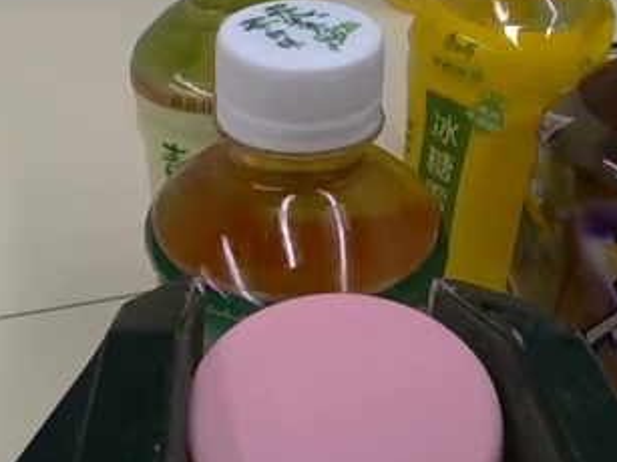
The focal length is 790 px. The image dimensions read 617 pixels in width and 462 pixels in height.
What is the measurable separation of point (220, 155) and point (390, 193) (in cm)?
3.3

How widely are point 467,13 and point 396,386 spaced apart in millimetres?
172

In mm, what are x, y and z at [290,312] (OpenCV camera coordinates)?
(-2, 9, 86)

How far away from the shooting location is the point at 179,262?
14.6 cm

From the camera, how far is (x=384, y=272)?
14.3cm

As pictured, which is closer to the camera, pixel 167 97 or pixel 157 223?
pixel 157 223

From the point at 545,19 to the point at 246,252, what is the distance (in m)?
0.13

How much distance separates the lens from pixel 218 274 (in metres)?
0.14

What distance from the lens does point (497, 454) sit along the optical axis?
72mm

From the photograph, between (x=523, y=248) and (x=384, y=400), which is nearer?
(x=384, y=400)

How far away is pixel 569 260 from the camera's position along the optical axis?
0.629 feet

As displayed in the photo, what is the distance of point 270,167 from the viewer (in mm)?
140

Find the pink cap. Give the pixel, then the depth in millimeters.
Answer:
(344, 452), 72 millimeters

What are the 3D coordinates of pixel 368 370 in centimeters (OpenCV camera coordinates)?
(0.6, 1.4, 7.9)

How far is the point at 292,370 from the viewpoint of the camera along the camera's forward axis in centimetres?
7.9

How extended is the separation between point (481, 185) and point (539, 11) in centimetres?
5.4

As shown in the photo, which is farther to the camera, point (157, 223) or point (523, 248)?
point (523, 248)

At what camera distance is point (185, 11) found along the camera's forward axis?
215 millimetres
